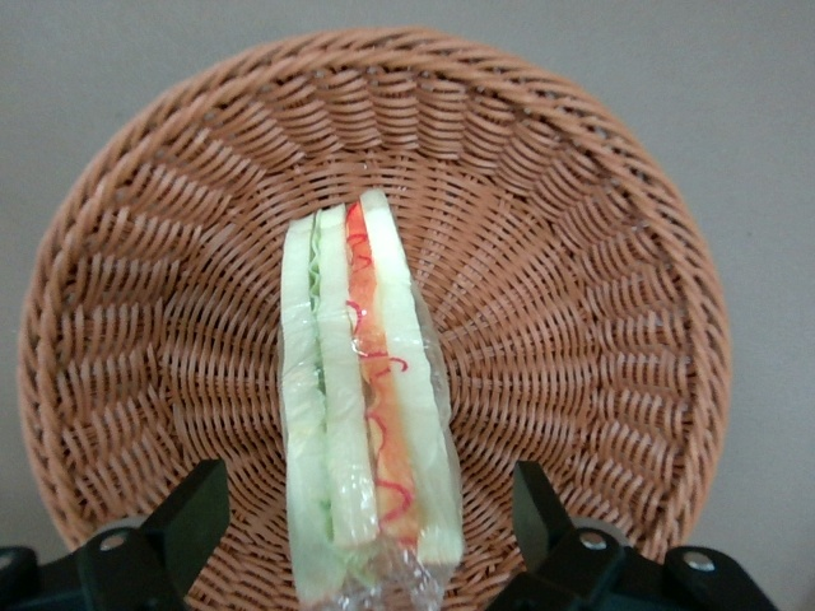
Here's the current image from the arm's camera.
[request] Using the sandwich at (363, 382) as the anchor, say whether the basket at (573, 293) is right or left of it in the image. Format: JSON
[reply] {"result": "right"}
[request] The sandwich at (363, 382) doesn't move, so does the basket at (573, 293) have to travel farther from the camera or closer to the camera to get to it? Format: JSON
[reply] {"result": "closer"}
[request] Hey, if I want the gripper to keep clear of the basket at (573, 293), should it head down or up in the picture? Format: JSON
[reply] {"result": "down"}
